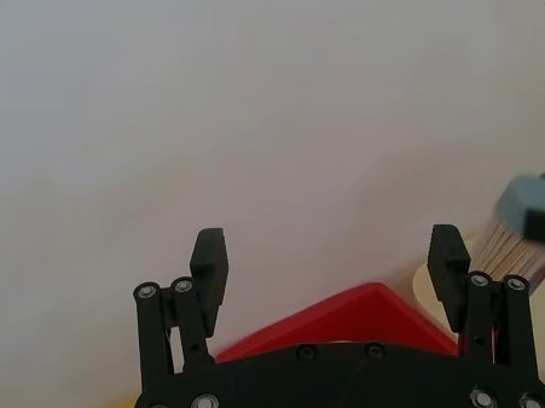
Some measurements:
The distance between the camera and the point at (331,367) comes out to 11.0 centimeters.
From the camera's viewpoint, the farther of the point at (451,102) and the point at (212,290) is the point at (451,102).
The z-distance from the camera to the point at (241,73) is 31.4 centimeters.
